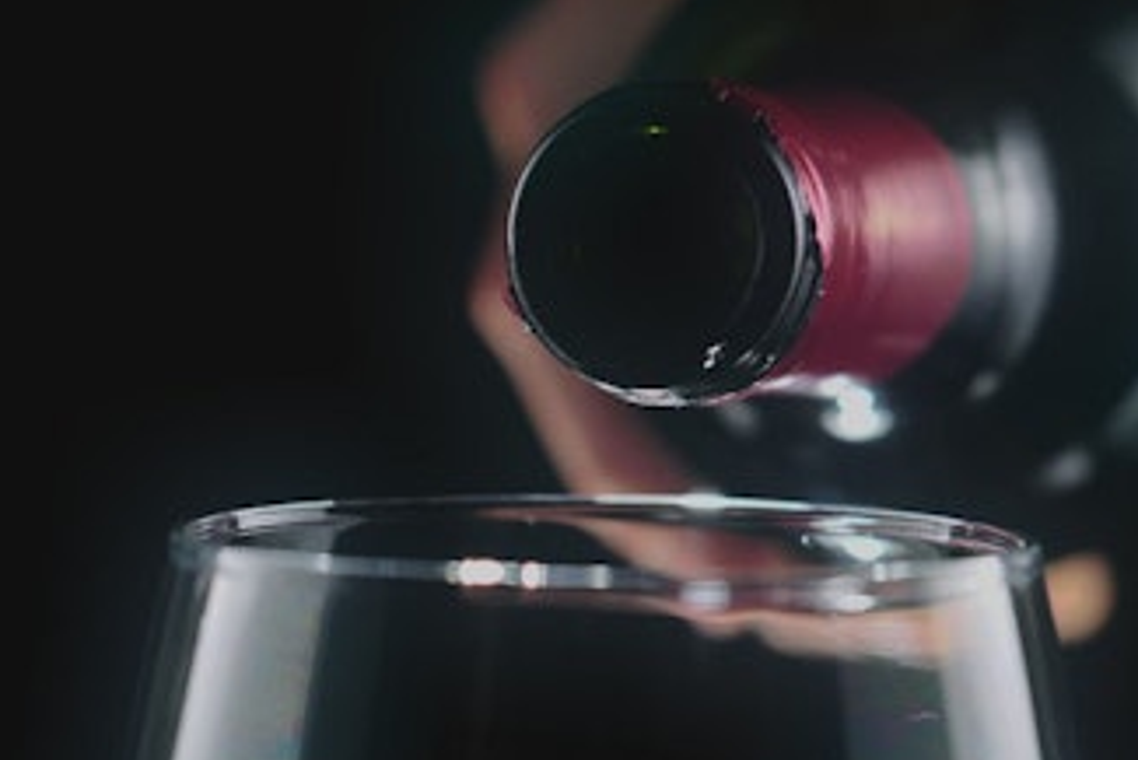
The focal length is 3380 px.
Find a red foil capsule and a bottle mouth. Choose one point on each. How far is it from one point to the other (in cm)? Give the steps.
Red foil capsule: pixel (866, 232), depth ≈ 30.8 cm
Bottle mouth: pixel (663, 243), depth ≈ 30.2 cm
Offset in the image plane ≈ 1.9 cm
Depth offset = 30.8 - 30.2 = 0.6 cm
Distance = √(offset in the image plane² + depth offset²) = √(1.9² + 0.6²) = 2.0 cm
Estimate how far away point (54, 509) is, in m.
0.382
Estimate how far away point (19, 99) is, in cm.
37.9
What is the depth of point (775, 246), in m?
0.294
